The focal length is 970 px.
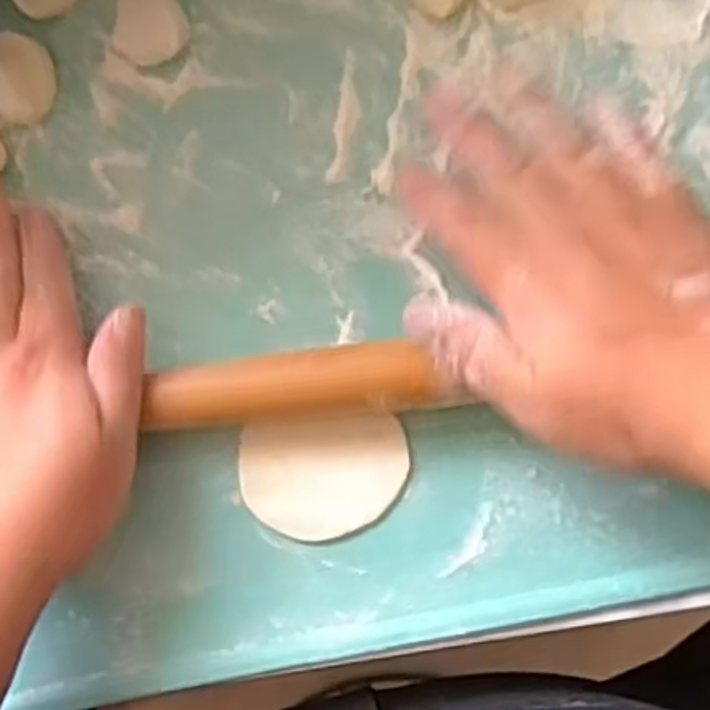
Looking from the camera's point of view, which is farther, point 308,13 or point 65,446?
point 308,13

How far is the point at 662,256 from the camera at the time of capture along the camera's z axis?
33.4cm

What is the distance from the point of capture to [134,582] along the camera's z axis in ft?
1.20

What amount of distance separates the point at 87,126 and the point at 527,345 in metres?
0.20

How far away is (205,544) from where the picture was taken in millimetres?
368

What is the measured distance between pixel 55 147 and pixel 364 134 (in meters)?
0.12

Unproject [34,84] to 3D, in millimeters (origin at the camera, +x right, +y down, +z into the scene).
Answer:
(-124, -102, 387)

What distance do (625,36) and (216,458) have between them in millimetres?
221

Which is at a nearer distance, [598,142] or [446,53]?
[598,142]

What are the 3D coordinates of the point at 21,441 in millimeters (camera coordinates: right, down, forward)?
(-112, 29, 318)

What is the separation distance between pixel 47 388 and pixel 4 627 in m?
0.08

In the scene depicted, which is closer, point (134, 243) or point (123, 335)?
point (123, 335)

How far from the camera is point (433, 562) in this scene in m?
0.37

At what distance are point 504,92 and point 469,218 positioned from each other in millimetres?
50

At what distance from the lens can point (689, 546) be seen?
371 mm

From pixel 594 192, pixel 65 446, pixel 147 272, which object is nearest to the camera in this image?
pixel 65 446

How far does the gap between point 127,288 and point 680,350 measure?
202mm

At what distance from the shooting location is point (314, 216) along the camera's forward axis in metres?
0.39

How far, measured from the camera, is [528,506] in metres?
0.37

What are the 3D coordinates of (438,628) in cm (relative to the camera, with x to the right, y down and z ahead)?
(3.1, 10.2, 35.8)

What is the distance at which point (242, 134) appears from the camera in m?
0.40

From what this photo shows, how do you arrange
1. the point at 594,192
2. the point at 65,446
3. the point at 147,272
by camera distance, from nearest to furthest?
the point at 65,446 < the point at 594,192 < the point at 147,272

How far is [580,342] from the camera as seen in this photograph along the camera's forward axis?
0.32m
